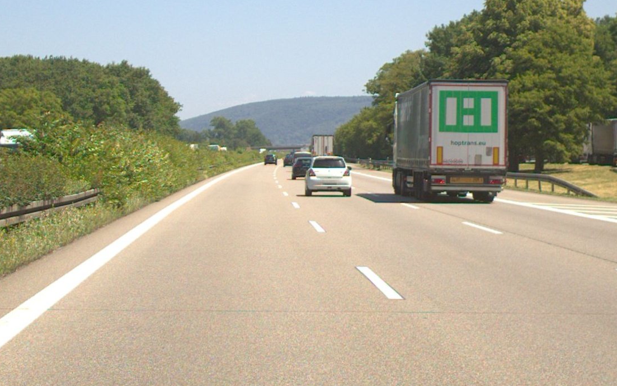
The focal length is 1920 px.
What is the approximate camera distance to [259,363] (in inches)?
550

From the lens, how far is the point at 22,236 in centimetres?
2707

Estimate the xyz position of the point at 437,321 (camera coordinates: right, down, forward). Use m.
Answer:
(1.18, 1.17, 17.57)

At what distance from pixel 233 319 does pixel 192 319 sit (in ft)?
1.23

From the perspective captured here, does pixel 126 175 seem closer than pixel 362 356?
No

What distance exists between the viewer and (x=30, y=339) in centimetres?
1543

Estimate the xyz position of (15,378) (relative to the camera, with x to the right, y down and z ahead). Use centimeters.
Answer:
(-195, 123, 1277)

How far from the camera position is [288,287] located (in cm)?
2160

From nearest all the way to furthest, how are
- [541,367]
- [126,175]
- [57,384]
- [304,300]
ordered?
[57,384], [541,367], [304,300], [126,175]

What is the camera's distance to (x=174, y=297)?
2005 cm

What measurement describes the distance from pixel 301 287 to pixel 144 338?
20.2 ft

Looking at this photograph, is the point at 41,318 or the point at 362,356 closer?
the point at 362,356

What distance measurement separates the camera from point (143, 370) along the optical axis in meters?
13.4

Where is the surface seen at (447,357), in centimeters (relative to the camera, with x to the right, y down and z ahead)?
(104, 122, 1438)

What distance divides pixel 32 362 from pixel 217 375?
5.21 feet

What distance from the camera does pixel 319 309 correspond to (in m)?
18.9

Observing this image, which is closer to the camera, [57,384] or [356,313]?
[57,384]

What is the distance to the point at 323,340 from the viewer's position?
15.6m

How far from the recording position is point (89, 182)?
132 feet

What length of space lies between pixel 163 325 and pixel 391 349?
270cm

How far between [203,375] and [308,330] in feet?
11.4

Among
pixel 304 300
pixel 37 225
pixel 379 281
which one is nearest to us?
pixel 304 300

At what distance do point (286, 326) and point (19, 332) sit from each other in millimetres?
2378
